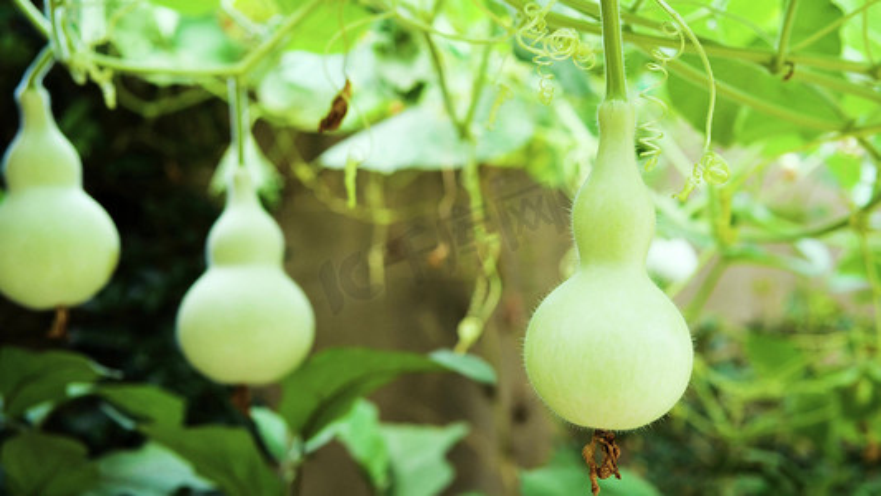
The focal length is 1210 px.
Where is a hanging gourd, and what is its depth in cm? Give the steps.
Position in the image: (610, 303)
Opposite edges: (607, 429), (617, 101)
Span in the image = √((617 − 607)² + (429 − 101)²) = 328 px
Actual span ≈ 17.0 cm
Depth = focal length × actual span ÷ span in the image = 1210 × 17.0 ÷ 328 = 62.7 cm
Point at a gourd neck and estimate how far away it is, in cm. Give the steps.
Position in the image: (614, 197)
Opposite edges: (612, 263), (617, 101)
Span in the image = √((617 − 612)² + (263 − 101)²) = 162 px
Actual span ≈ 8.8 cm
Depth = focal length × actual span ÷ span in the image = 1210 × 8.8 ÷ 162 = 65.7 cm
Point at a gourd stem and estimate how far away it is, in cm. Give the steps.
Position in the image: (238, 118)
Opposite edges: (237, 78), (240, 166)
Span in the image = √((240 − 237)² + (166 − 78)²) = 88 px
Actual span ≈ 7.0 cm
Depth = focal length × actual span ÷ span in the image = 1210 × 7.0 ÷ 88 = 96.2 cm
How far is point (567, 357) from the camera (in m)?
0.617
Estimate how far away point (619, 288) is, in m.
0.641
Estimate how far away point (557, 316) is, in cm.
63.0
